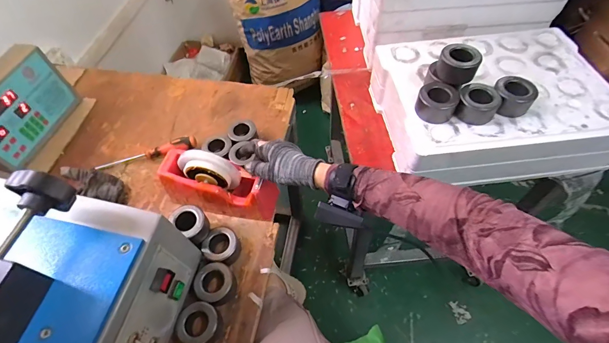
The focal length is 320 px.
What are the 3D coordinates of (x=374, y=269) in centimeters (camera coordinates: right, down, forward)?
(24.9, 35.0, 114.7)

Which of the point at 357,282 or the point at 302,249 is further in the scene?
the point at 302,249

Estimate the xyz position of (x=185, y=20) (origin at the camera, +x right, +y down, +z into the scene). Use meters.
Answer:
(-0.582, -0.738, 1.573)

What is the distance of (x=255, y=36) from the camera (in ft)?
4.501

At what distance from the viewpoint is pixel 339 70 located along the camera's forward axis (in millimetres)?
781

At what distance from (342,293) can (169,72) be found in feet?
4.126

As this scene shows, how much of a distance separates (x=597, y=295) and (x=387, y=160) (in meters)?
0.410

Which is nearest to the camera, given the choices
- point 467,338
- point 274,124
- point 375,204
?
point 375,204

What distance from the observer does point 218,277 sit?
1.783ft

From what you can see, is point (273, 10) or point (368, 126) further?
point (273, 10)

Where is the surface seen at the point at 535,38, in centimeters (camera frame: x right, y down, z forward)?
(44.1, -25.4, 61.3)

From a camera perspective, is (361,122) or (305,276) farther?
(305,276)

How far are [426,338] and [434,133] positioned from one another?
34.34 inches

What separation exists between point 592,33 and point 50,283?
197.9 cm

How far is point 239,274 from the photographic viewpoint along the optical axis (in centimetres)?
54.9

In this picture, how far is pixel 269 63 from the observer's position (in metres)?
1.450

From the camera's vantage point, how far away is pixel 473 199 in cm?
35.6

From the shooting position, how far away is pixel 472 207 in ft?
1.152

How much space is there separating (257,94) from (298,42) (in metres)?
0.741

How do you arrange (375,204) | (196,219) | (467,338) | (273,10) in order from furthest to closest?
(273,10) → (467,338) → (196,219) → (375,204)

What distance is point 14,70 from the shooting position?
2.069 ft

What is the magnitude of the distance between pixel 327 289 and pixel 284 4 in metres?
1.090

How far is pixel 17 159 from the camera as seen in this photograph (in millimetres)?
663
